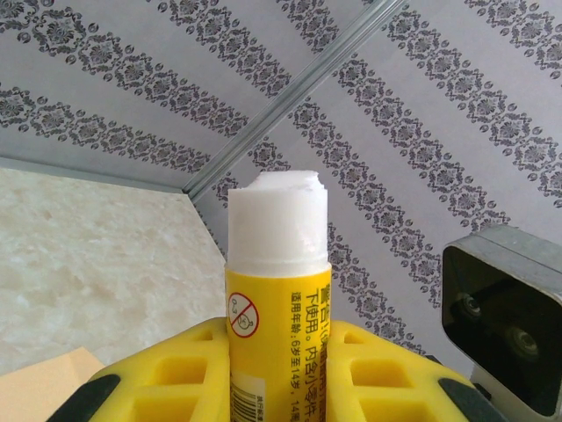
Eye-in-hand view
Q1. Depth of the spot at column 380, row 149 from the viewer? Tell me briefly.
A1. Close to 72.0 cm.

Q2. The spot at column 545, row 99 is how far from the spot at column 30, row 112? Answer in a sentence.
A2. My estimate is 84.0 cm.

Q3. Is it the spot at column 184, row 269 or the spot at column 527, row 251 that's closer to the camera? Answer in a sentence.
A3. Pretty sure it's the spot at column 527, row 251.

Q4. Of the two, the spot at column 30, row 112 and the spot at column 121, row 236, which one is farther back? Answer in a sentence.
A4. My answer is the spot at column 121, row 236.

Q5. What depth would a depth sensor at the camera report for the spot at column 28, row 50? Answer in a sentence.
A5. I'd estimate 43.2 cm.

